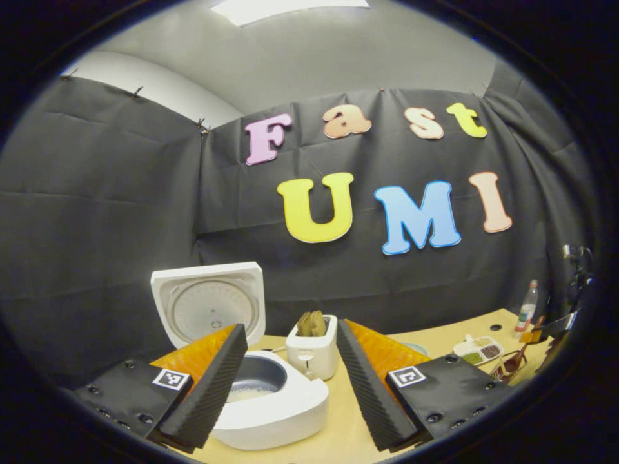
The toaster at (313, 355) lies at roughly 47.6 cm from the camera.
For the surface at (216, 181) versus the surface at (324, 281), closer to the camera is the surface at (324, 281).
When the surface at (331, 334) and the surface at (288, 333) are compared by camera distance, the farther is the surface at (288, 333).
The direct distance between the surface at (204, 186) and the toaster at (313, 355) works out to 122.7 cm.
